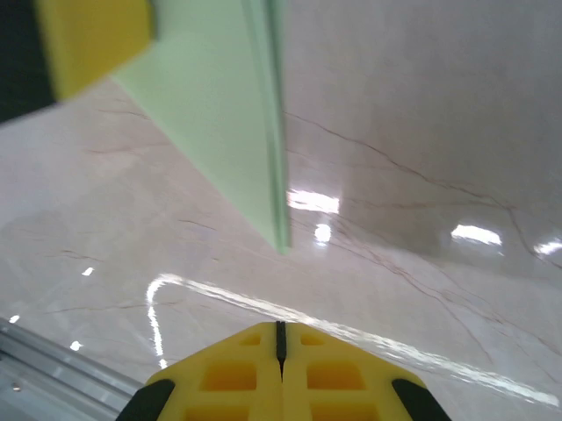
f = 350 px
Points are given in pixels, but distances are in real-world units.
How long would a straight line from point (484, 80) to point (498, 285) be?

approx. 0.060 m

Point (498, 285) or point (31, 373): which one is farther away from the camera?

point (31, 373)

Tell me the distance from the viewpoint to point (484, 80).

approx. 0.083 m

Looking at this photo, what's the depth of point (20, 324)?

approx. 0.266 m

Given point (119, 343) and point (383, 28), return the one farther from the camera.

point (119, 343)

